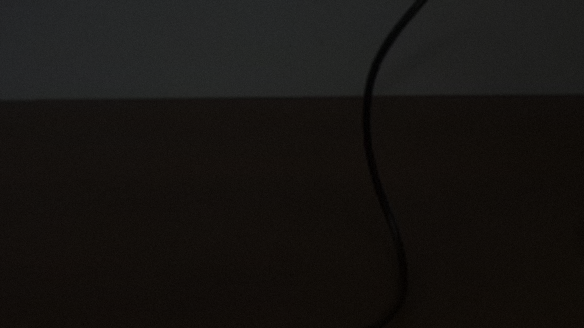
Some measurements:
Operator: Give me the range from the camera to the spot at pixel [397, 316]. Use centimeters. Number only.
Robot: 35.9
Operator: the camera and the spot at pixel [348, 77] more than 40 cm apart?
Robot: yes
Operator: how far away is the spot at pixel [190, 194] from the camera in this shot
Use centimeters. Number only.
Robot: 49.9
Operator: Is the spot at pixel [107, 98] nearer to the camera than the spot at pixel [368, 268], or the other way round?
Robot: spot at pixel [368, 268]
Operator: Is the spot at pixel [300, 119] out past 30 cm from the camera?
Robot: yes
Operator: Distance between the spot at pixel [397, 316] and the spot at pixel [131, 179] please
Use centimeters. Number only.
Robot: 25.1
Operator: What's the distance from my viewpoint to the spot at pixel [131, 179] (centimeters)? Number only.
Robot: 52.8
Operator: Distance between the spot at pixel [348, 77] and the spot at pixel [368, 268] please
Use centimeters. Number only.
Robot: 26.6
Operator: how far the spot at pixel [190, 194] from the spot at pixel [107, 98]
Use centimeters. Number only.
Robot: 21.9
